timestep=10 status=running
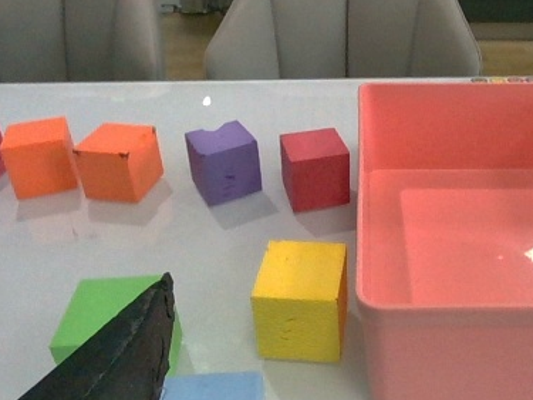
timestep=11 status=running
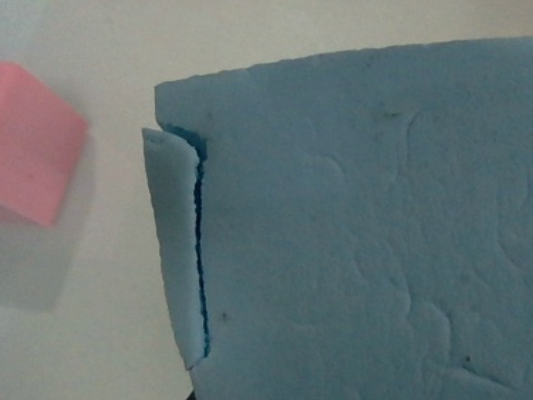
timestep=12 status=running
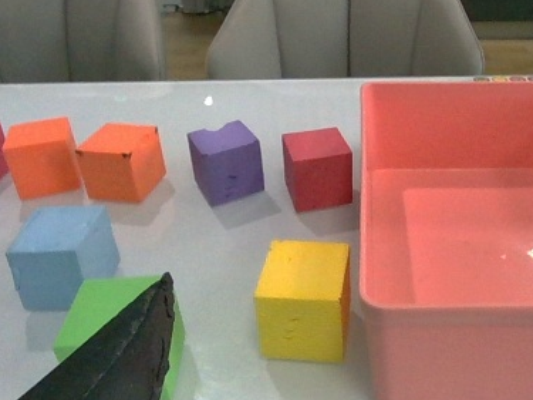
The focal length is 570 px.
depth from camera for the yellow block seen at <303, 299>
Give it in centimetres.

around 38.3cm

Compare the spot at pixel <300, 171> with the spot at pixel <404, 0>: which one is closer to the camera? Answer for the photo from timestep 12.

the spot at pixel <300, 171>

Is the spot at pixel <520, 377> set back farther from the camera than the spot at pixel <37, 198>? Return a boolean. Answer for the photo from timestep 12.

false

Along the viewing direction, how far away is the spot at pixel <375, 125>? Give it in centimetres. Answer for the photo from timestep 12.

around 60.1cm

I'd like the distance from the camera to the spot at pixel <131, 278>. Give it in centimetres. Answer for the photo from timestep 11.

around 29.6cm

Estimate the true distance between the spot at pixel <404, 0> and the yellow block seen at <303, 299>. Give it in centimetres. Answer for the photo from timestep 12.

around 78.6cm

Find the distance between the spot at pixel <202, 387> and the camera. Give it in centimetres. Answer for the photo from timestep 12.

around 41.5cm

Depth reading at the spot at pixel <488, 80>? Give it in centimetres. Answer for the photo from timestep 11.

around 6.1cm

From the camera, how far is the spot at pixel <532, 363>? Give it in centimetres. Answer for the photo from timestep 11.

around 5.8cm

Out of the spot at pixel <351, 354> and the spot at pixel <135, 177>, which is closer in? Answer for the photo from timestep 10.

the spot at pixel <351, 354>

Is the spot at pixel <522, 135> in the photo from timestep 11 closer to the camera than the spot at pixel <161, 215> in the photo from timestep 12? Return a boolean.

true

